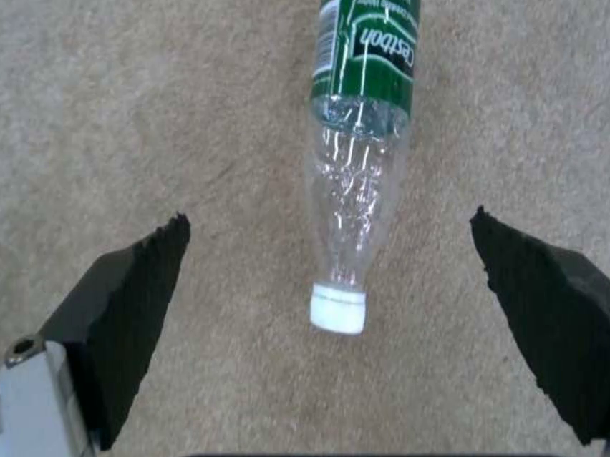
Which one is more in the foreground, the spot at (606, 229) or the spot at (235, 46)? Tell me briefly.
Closer: the spot at (606, 229)

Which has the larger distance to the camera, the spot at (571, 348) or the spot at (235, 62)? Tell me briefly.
Farther: the spot at (235, 62)

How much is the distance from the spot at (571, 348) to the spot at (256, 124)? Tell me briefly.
Estimated: 19.9 centimeters.

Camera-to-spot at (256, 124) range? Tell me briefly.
Estimated at 23.9 centimeters.

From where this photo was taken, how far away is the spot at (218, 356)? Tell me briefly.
It's about 23.2 centimeters away.

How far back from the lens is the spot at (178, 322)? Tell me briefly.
I'd estimate 23.8 centimeters.

